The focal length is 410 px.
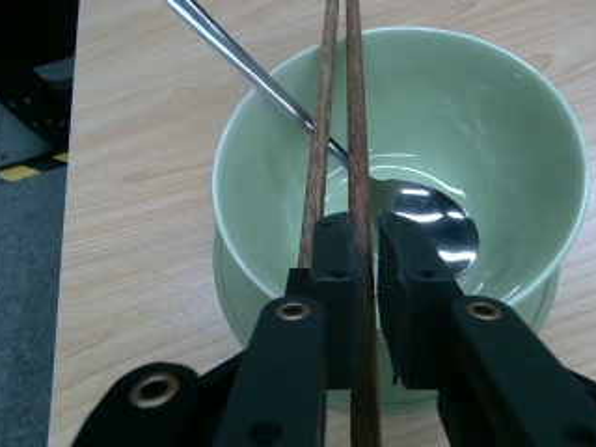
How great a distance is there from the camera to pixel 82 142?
265mm

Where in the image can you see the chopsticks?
[352, 112]

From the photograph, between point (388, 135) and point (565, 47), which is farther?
point (565, 47)

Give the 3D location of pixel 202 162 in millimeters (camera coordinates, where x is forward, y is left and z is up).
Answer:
(238, 55, 35)

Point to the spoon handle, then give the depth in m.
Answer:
(237, 64), 0.153 m

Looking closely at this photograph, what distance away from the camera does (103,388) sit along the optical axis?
0.611ft

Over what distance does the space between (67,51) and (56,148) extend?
306 mm

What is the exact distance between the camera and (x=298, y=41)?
0.272 metres

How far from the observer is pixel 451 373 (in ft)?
0.232

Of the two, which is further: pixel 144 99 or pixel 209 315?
pixel 144 99

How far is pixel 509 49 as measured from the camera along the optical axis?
0.234 metres

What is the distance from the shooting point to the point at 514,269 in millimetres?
131

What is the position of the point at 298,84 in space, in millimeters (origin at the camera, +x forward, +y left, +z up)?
(164, -1, 56)

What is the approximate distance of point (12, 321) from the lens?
97.7 cm

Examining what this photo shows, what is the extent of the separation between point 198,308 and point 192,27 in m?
0.121

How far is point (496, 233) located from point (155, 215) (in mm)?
172

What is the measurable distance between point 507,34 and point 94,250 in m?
0.272

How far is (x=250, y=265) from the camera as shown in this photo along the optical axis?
0.408 feet
